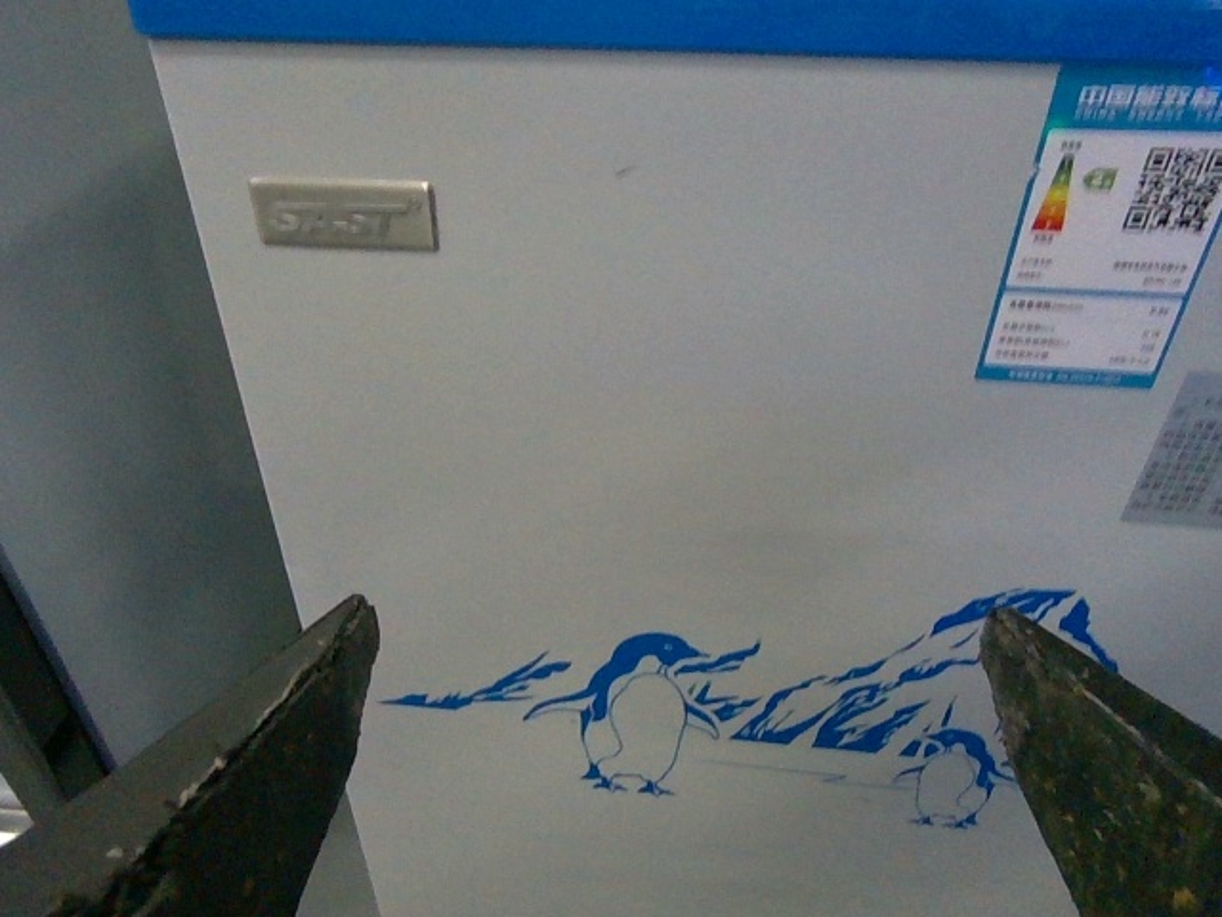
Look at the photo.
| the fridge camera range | 31.2 cm |
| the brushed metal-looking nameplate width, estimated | 2.4 cm |
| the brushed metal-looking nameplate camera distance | 28.3 cm |
